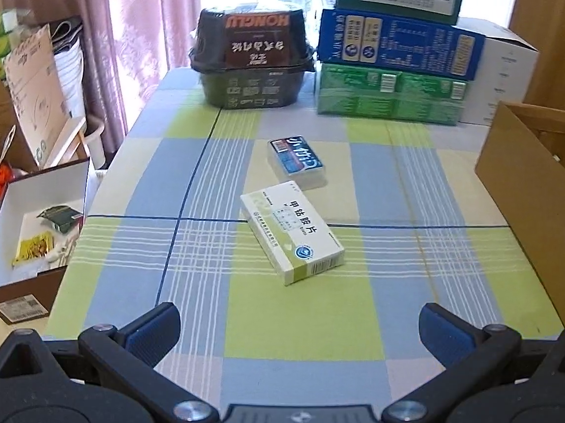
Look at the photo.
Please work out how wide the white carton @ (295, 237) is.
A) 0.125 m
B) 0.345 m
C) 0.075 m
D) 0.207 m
C
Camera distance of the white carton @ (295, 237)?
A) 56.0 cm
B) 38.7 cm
B
